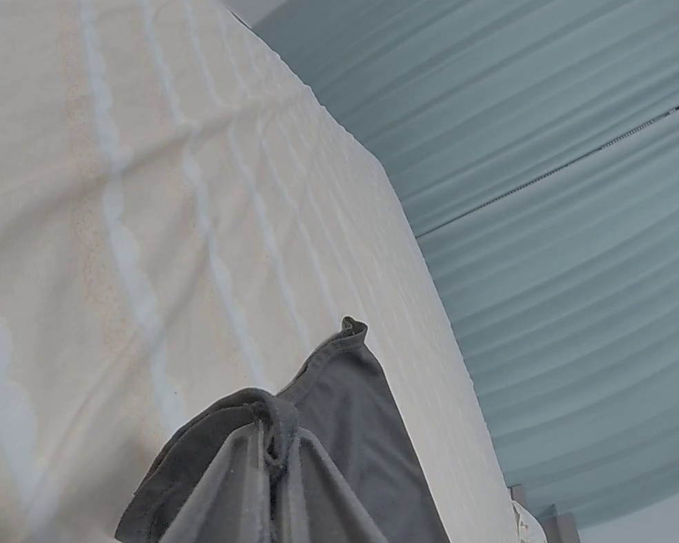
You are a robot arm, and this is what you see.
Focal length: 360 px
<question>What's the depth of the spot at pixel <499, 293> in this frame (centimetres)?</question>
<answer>154.3 cm</answer>
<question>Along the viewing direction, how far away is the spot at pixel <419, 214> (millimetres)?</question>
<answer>1640 mm</answer>
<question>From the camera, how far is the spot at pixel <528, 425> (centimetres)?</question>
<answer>151.1 cm</answer>
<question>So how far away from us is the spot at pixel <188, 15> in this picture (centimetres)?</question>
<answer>31.8 cm</answer>
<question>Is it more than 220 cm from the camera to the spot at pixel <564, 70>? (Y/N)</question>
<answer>N</answer>
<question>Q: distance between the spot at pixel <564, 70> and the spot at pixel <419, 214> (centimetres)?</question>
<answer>96.8 cm</answer>
